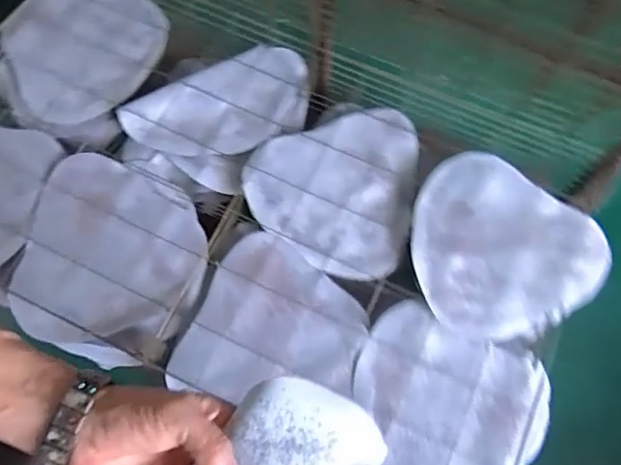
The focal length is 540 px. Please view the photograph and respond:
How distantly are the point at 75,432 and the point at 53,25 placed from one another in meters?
1.076

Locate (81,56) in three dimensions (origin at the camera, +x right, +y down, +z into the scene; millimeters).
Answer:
(-479, -368, 1118)

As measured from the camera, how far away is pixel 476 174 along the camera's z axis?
3.316 ft

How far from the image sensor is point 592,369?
4.887 feet

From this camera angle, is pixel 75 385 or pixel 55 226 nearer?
pixel 75 385

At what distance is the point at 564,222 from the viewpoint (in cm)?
99.0

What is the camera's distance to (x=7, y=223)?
3.191 ft

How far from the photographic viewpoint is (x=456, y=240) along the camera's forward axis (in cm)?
97.7

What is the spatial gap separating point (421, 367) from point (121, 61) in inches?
32.72

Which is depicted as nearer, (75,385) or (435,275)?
(75,385)

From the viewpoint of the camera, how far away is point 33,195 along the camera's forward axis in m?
0.980

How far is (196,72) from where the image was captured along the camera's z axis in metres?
1.087

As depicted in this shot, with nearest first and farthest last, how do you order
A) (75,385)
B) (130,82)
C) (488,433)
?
(75,385) < (488,433) < (130,82)

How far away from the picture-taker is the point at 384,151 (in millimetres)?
1049

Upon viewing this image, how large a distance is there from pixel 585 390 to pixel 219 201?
44.02 inches

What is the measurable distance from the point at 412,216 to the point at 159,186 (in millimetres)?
474

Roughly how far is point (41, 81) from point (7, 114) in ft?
0.308

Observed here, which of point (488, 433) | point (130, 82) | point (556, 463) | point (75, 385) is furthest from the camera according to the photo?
point (556, 463)

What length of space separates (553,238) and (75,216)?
0.858 metres

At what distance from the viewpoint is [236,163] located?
104.8 centimetres

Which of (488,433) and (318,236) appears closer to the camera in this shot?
(488,433)

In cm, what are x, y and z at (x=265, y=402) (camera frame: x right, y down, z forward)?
(-3.1, 11.6, 37.6)

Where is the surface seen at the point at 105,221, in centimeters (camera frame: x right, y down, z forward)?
(-36.0, -2.0, 95.0)
